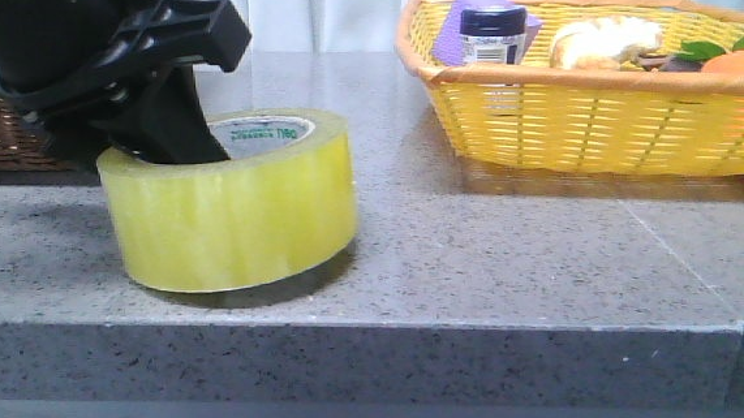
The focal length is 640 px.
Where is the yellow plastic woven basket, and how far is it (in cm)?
(541, 116), 34.7 cm
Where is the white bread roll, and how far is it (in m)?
(596, 43), 0.581 m
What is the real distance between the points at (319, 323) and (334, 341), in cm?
1.0
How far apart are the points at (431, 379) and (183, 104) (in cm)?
16.5
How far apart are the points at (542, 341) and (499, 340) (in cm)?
1.7
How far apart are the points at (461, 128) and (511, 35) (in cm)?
15.1
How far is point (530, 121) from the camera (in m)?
0.349
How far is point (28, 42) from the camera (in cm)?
23.2
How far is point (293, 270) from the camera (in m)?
0.261
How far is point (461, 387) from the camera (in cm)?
26.2
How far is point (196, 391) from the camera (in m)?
0.265
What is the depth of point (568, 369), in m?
0.257
